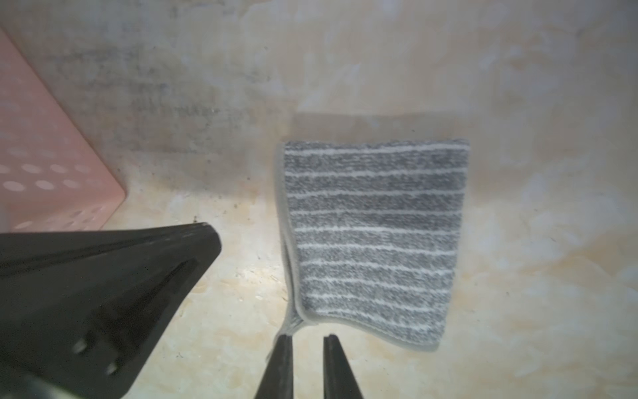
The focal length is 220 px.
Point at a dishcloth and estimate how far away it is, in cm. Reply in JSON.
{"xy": [373, 237], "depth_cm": 15.5}
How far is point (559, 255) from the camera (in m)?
0.151
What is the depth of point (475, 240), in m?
0.159
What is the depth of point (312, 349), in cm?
20.9
